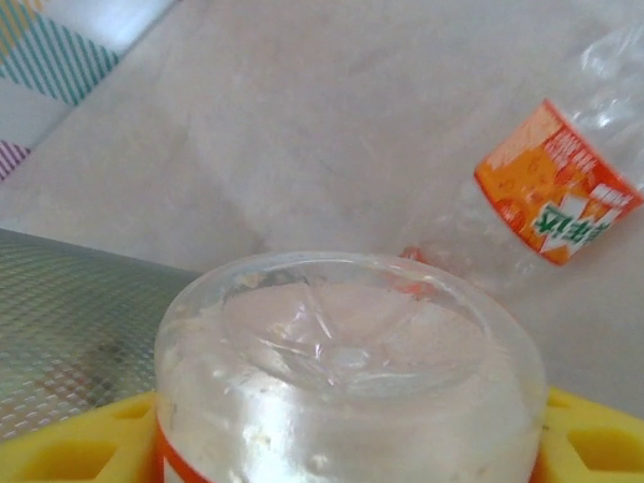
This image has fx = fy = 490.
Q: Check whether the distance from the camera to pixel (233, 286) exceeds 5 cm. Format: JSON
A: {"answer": true}
